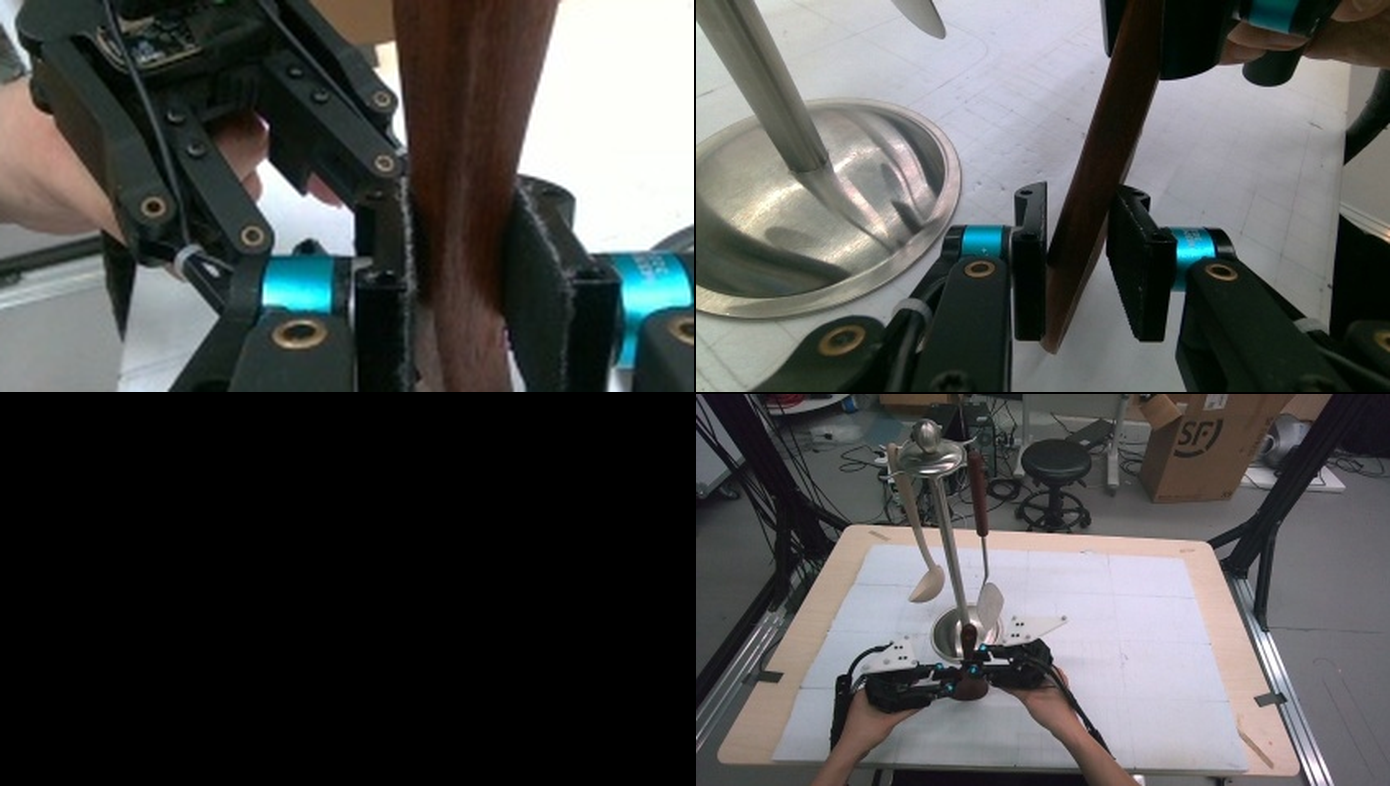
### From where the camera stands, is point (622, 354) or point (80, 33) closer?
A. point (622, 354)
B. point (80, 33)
A.

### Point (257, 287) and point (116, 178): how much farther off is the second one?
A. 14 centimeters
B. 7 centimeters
B.

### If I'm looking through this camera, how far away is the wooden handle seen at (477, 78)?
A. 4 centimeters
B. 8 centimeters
B.

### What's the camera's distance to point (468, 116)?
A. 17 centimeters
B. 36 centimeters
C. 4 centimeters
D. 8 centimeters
D.

